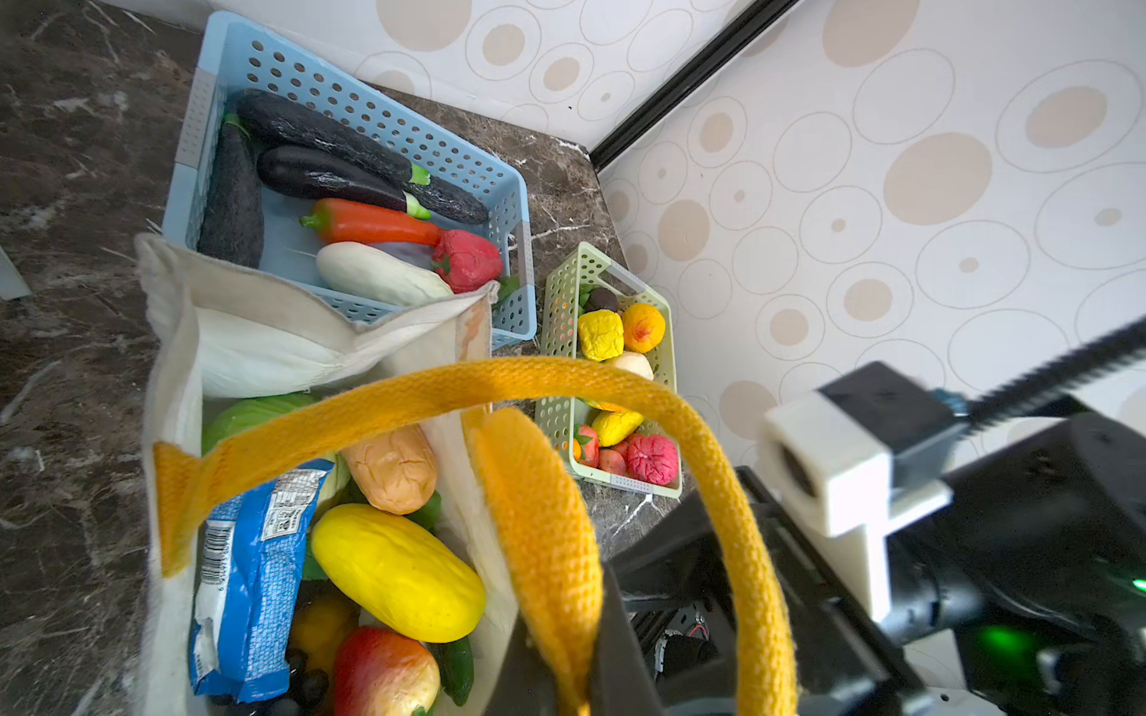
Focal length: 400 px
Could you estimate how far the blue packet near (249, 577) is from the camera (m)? Depth: 0.227m.
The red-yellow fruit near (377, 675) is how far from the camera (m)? 0.248m, roughly.
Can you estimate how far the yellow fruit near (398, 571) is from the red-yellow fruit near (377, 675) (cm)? They're about 6.0cm apart.
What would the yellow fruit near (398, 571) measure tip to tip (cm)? I'd guess 12.2cm.
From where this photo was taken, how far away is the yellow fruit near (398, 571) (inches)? Looks like 10.0in.
